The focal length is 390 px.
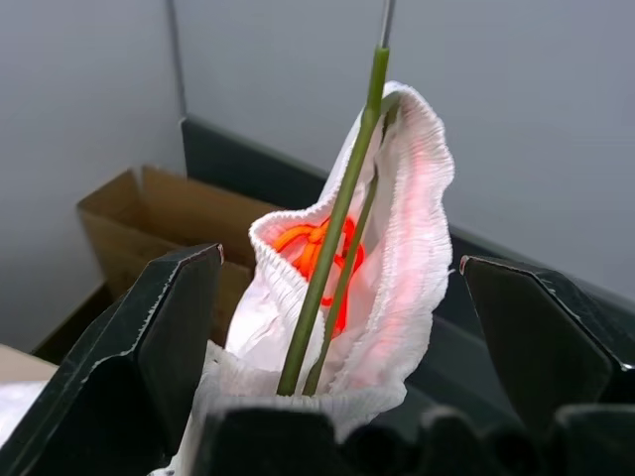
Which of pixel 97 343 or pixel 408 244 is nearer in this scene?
pixel 97 343

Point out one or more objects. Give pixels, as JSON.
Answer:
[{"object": "thin wire hanger", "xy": [338, 213]}]

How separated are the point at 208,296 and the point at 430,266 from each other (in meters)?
0.07

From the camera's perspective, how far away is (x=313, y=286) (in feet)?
0.33

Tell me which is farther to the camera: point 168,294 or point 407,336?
point 407,336

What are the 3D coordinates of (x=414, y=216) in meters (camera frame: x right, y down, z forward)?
(0.031, -0.006, 0.122)

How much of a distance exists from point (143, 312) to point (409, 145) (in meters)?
0.10

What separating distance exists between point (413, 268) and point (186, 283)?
69mm

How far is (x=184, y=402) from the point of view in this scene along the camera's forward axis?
0.07 m

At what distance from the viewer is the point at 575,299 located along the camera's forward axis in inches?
2.72

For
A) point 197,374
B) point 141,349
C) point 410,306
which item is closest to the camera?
point 141,349

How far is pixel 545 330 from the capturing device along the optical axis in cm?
7.1

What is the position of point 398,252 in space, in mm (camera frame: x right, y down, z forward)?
(26, 5, 119)

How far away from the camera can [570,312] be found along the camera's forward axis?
6.6 centimetres

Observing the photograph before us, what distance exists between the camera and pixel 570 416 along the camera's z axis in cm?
5.1

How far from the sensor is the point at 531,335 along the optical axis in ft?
0.24

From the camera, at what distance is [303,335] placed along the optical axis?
9.5 centimetres
